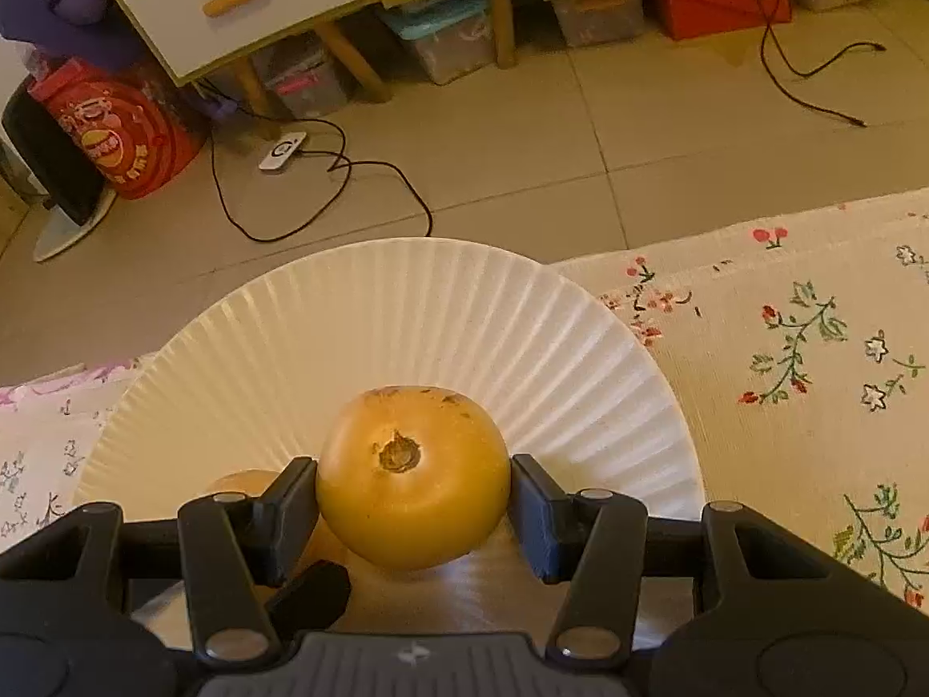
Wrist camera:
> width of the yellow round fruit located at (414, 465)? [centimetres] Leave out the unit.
4.2
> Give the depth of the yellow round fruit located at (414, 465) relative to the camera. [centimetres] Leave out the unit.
12.2
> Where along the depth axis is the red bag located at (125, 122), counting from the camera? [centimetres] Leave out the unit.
102.9
